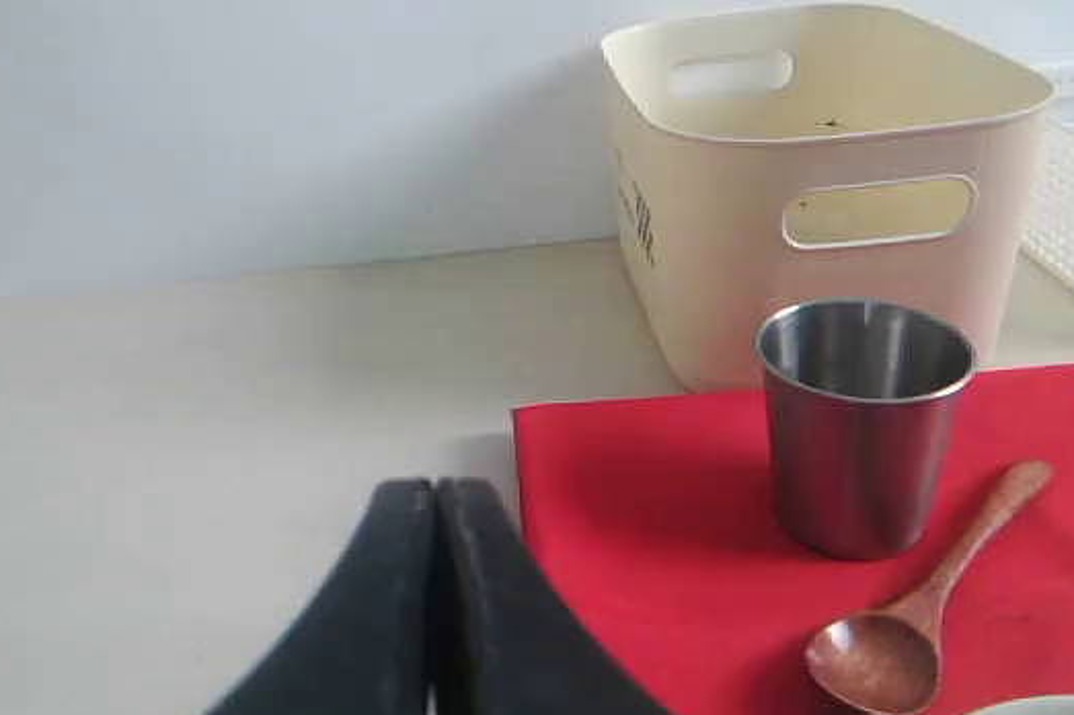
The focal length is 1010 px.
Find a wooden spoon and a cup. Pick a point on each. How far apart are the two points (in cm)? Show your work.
Wooden spoon: pixel (877, 658), depth: about 32.6 cm
Cup: pixel (869, 374), depth: about 39.6 cm
Offset across the image: about 8.9 cm
Depth offset = 39.6 - 32.6 = 7.0 cm
Distance = sqrt(offset across the image^2 + depth offset^2) = sqrt(8.9^2 + 7.0^2) = 11.3 cm
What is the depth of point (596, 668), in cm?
7.8
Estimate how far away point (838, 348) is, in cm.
39.9
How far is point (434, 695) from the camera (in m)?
0.10
